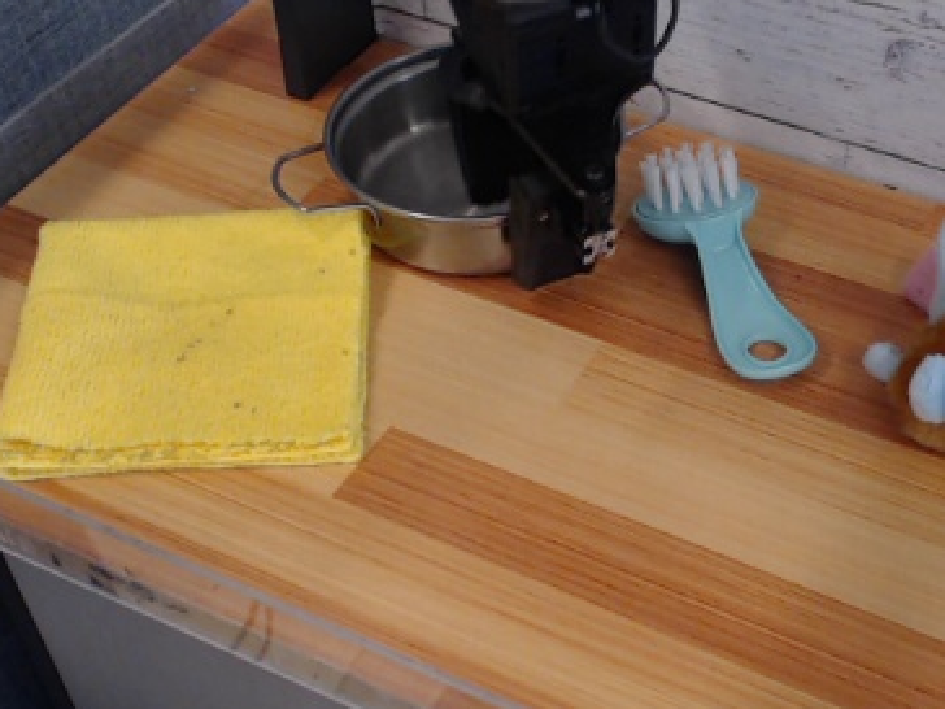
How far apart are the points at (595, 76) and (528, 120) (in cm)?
2.4
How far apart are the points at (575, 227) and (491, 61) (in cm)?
5.3
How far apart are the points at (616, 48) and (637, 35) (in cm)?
0.7
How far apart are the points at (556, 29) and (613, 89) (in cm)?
3.2
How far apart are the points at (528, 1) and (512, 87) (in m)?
0.03
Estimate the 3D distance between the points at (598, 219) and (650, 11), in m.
0.06
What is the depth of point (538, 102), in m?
0.45
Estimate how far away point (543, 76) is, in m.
0.45
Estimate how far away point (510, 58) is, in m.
0.43
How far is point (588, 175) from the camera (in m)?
0.44
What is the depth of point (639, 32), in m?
0.45
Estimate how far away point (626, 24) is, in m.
0.45
